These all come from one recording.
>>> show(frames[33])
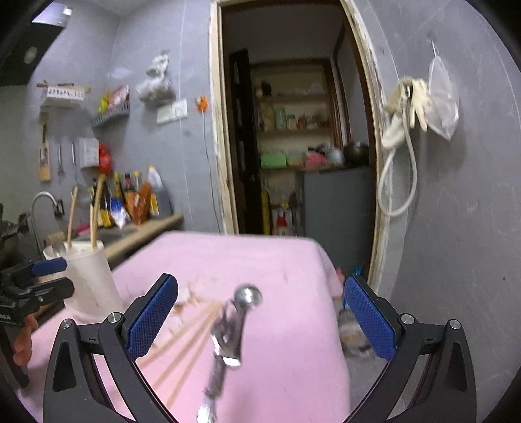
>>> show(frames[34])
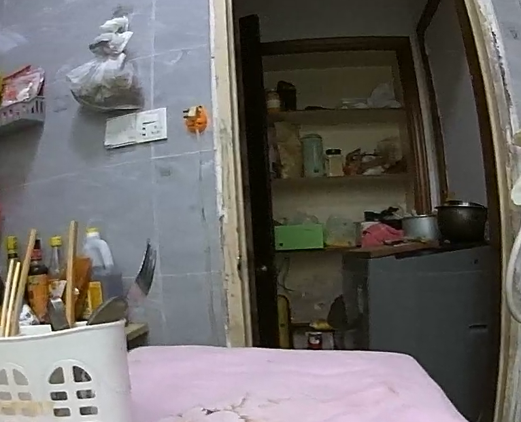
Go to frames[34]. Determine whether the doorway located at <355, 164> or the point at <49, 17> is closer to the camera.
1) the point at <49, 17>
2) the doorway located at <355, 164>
1) the point at <49, 17>
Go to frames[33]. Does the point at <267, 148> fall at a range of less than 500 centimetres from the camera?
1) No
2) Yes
2) Yes
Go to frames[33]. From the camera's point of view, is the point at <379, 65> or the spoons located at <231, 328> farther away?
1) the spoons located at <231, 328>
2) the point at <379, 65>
2) the point at <379, 65>
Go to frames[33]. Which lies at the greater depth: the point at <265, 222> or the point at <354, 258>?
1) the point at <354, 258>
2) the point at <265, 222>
2) the point at <265, 222>
